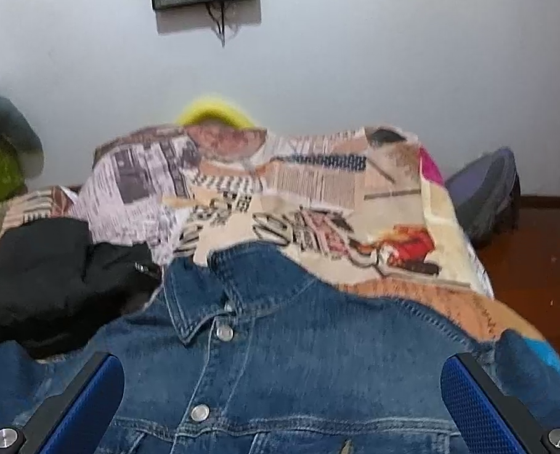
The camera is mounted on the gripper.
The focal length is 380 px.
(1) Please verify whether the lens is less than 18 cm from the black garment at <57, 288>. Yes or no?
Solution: No.
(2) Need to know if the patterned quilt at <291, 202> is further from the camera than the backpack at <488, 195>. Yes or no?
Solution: No.
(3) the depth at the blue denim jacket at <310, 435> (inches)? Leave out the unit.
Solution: 8.8
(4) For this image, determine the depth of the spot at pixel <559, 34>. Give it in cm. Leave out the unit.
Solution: 123.5
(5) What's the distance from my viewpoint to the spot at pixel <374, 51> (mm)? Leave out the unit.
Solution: 1365
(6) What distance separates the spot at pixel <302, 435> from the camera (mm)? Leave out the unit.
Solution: 225
